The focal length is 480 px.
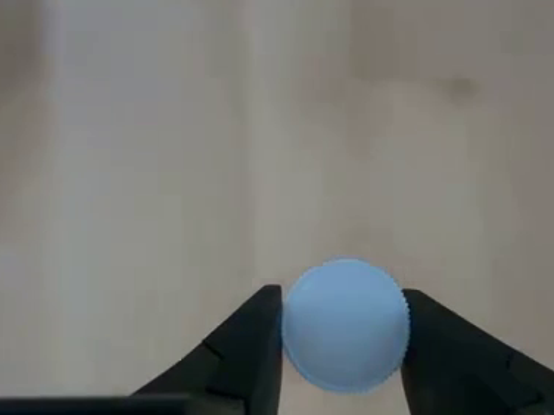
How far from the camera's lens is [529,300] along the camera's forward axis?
181 millimetres

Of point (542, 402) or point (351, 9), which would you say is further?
point (351, 9)

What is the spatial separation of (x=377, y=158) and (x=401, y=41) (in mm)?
51

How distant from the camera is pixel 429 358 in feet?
0.259

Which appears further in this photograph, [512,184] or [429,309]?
[512,184]

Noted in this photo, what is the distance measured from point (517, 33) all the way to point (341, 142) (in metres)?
0.086

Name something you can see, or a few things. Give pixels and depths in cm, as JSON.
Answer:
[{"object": "small medicine bottle", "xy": [342, 325], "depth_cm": 9.0}]

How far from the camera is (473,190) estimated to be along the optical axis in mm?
190

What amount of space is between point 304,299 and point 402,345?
2.1cm

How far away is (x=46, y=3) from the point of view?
22.8cm

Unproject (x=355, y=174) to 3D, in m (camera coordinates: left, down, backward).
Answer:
(-0.033, -0.014, -0.198)

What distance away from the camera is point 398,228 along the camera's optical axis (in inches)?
7.57

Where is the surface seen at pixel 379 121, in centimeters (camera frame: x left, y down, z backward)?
(-4.3, -3.6, -19.9)

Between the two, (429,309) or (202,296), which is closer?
(429,309)

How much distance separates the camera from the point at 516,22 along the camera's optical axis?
195 mm

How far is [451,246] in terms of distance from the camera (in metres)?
0.188

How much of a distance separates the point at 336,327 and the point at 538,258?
0.131 meters

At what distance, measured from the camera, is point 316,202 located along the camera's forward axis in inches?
7.83
